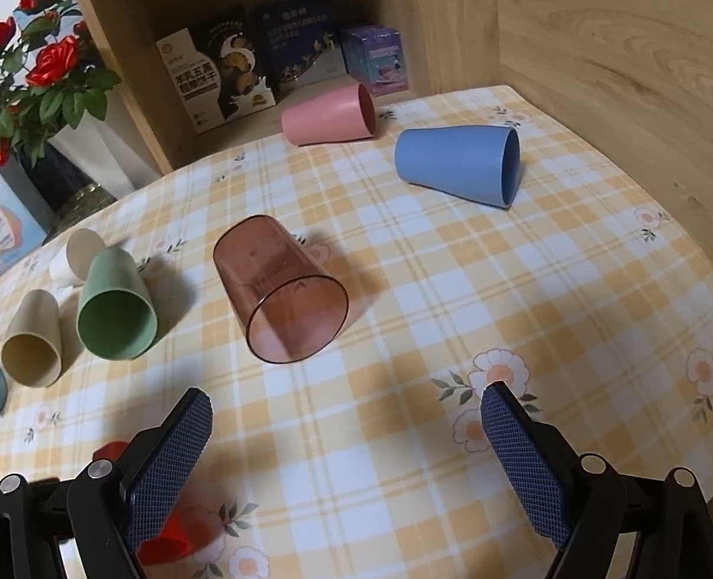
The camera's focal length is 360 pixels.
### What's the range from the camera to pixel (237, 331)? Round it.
27 centimeters.

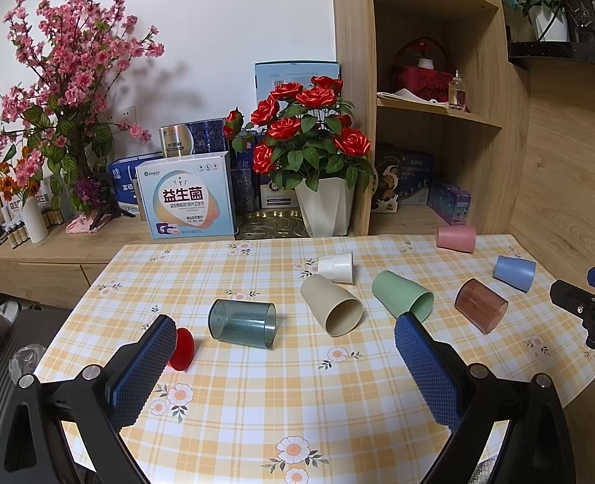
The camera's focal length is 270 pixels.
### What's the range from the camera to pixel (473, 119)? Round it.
55 centimeters.

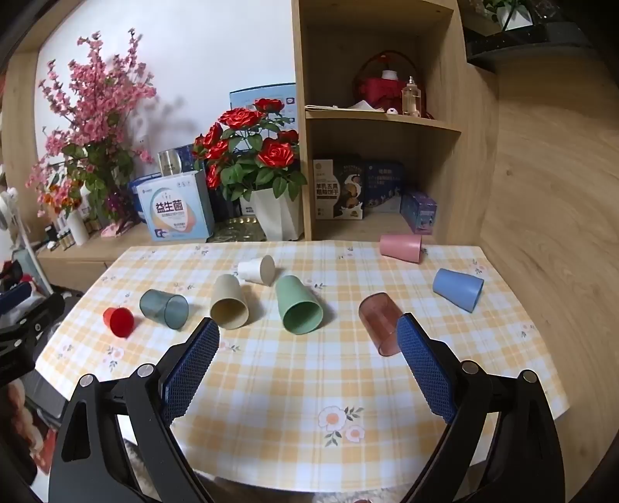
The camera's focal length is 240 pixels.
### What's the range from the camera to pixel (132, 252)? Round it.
70 centimeters.

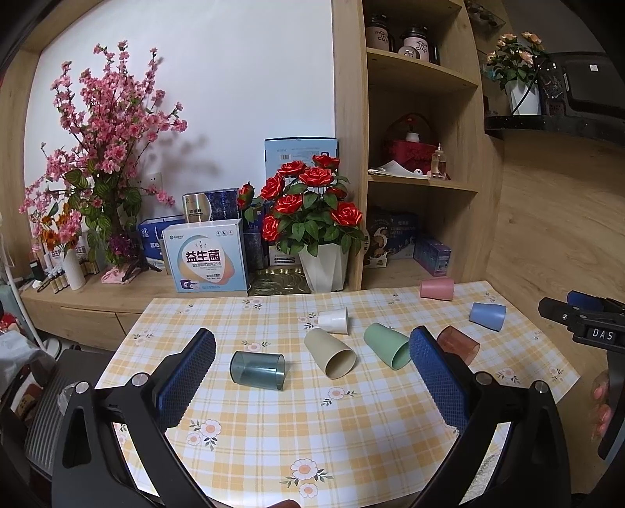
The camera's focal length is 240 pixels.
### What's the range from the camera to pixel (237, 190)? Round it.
79 centimeters.

